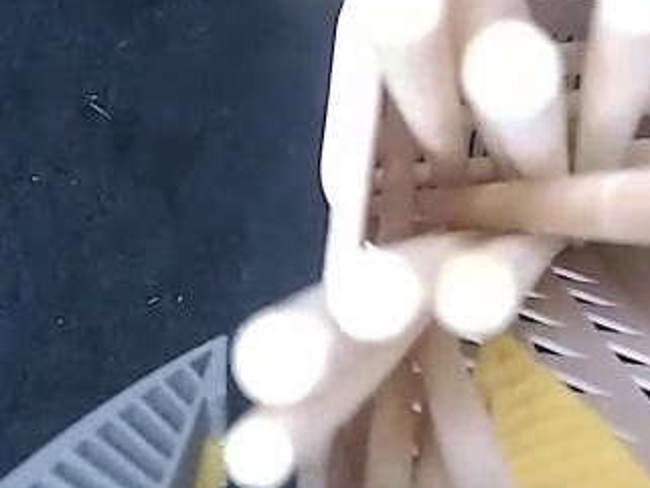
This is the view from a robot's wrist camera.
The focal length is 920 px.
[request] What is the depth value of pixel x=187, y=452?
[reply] It's about 10.8 cm away.
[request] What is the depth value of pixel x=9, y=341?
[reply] It's about 25.7 cm away.
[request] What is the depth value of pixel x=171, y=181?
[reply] It's about 24.6 cm away.
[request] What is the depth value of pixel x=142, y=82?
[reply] It's about 23.9 cm away.
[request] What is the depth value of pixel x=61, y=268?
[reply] It's about 25.2 cm away.
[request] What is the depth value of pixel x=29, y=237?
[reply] It's about 25.0 cm away.
